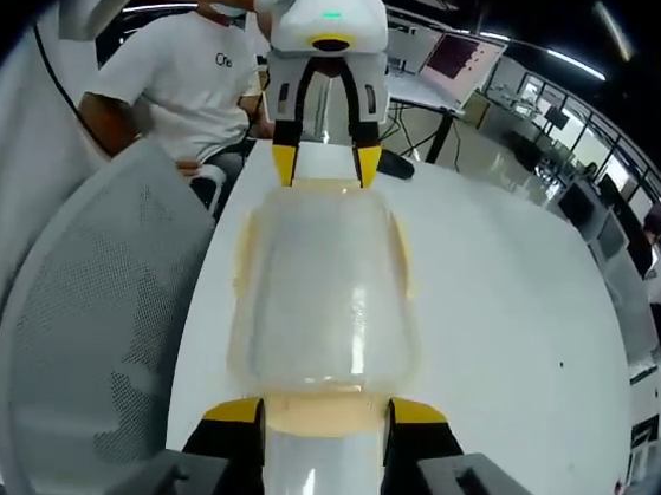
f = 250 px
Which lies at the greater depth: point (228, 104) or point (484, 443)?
It's point (228, 104).

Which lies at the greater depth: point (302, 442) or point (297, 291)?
It's point (302, 442).

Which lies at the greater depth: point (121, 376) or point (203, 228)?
It's point (203, 228).

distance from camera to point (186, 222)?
I'd estimate 289 mm.

